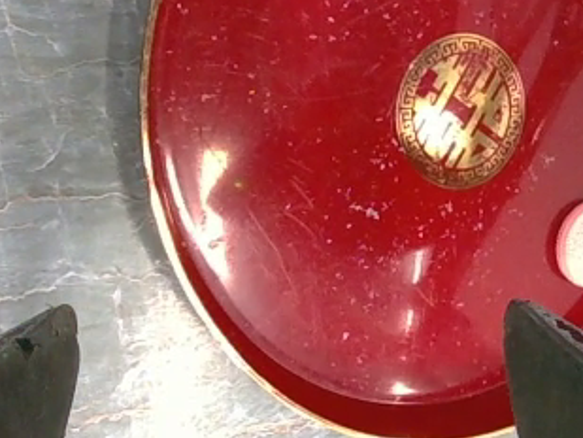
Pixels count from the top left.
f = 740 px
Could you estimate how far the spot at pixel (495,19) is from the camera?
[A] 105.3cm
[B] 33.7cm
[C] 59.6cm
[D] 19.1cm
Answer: B
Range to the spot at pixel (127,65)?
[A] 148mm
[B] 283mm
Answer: B
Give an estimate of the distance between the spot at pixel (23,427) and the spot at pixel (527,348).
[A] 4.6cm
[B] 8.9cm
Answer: B
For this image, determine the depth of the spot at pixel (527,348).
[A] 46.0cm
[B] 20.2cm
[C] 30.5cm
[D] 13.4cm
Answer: D
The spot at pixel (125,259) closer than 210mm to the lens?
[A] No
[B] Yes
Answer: A
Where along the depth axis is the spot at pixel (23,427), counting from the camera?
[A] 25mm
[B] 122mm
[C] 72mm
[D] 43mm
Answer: B
